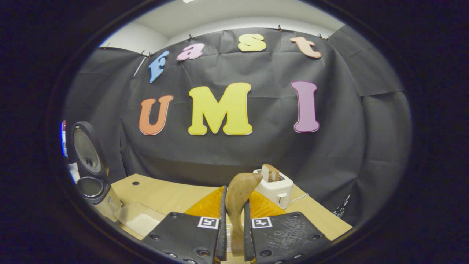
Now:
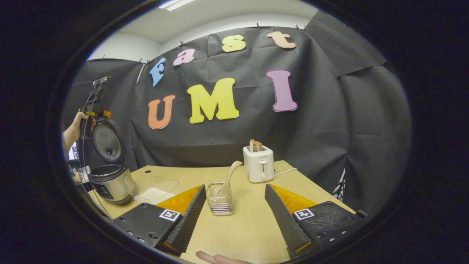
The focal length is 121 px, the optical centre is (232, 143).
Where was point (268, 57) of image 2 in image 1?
[292, 64]
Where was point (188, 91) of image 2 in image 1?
[190, 92]
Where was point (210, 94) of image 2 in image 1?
[218, 100]
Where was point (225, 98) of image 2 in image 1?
[237, 108]
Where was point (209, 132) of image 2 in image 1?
[212, 148]
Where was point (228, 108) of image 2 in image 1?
[239, 121]
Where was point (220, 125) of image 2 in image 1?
[226, 141]
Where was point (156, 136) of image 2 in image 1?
[146, 143]
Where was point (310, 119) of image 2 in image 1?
[329, 141]
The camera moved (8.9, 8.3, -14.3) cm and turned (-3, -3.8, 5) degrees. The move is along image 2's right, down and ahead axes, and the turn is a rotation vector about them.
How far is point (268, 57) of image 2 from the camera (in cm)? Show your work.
In image 1: (292, 64)
Lens distortion: too large to triangulate
Estimated depth ≈ 61.0 cm
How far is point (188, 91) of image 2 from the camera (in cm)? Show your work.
In image 1: (190, 92)
Lens distortion: too large to triangulate
Estimated depth ≈ 78.4 cm
